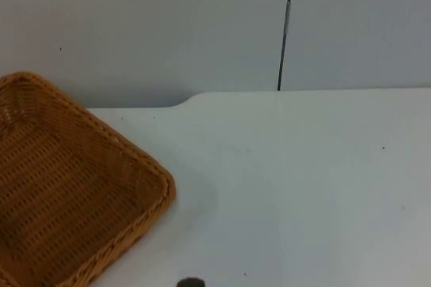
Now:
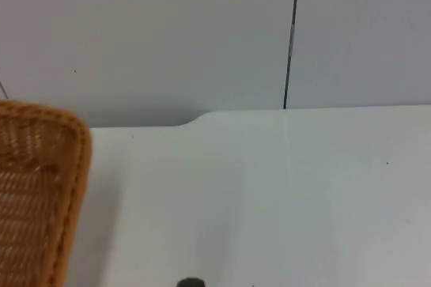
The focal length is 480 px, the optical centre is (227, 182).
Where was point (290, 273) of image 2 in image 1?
[284, 260]
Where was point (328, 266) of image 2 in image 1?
[323, 253]
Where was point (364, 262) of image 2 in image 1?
[359, 250]
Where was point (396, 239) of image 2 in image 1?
[392, 226]
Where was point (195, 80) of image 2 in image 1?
[187, 60]
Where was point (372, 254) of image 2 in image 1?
[368, 241]
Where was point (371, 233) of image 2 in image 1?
[367, 220]
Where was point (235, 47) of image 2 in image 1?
[228, 25]
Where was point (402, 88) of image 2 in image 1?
[400, 70]
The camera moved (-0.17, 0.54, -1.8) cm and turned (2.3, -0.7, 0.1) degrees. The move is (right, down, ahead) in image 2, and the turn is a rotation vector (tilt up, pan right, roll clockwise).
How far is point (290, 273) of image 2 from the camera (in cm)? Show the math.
Match in image 1: (284, 260)
Lens distortion: small
With the camera's turn undone = (284, 260) rotated by (-2.3, 0.7, -0.1) degrees = (291, 280)
Disparity in y = 280 − 273 = 7 px, too small to triangulate
Estimated depth ≈ 54.3 cm
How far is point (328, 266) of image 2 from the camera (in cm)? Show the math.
Match in image 1: (323, 253)
Lens distortion: small
With the camera's turn undone = (323, 253) rotated by (-2.3, 0.7, -0.1) degrees = (330, 273)
Disparity in y = 273 − 266 = 7 px, too small to triangulate
Estimated depth ≈ 54.8 cm
